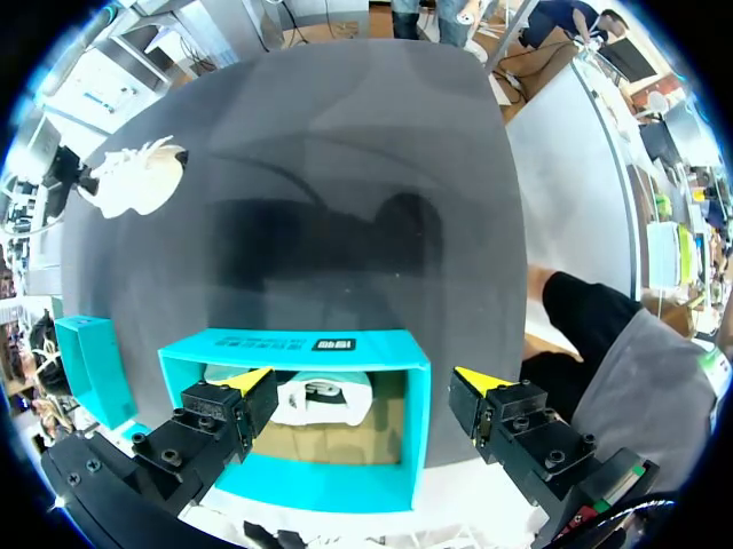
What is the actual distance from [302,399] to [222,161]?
0.441 meters

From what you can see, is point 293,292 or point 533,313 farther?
point 533,313

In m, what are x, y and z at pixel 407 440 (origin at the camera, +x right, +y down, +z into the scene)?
(0.071, 0.271, 0.339)

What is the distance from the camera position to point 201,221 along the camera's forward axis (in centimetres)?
37.4

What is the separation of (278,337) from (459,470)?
1.643 ft

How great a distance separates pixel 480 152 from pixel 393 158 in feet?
0.553

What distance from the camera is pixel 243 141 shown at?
0.366 meters

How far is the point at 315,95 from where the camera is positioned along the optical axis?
0.361m

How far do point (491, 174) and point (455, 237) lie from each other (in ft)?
0.487

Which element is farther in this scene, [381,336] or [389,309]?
[389,309]

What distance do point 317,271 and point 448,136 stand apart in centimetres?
33.5

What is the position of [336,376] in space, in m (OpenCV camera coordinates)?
(-0.037, 0.125, 0.293)

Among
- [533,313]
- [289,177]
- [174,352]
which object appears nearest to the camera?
[174,352]

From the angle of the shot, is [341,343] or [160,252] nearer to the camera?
[341,343]

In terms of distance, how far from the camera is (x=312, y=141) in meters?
0.367

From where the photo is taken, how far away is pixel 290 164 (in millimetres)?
369

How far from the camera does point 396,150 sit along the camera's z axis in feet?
1.207

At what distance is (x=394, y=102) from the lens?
14.25 inches

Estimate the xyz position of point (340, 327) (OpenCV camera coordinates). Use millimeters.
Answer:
(-39, 77, 383)

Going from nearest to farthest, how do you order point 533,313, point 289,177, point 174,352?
point 174,352 → point 289,177 → point 533,313

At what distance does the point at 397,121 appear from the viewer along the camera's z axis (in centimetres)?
36.5

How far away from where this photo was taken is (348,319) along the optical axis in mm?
382

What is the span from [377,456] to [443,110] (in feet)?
2.255
